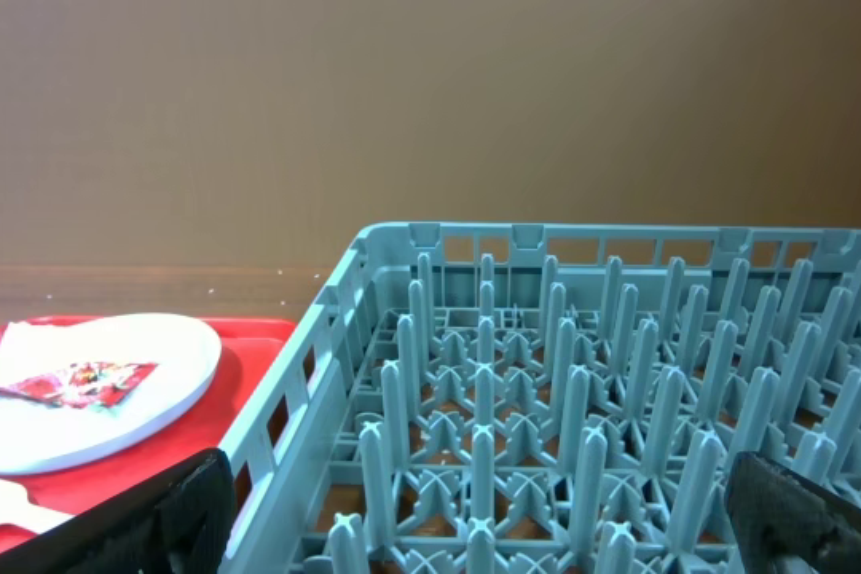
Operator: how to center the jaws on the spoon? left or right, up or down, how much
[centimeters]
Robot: left by 27.7 centimetres, down by 17.0 centimetres
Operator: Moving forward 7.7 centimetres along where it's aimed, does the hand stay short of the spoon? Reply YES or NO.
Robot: YES
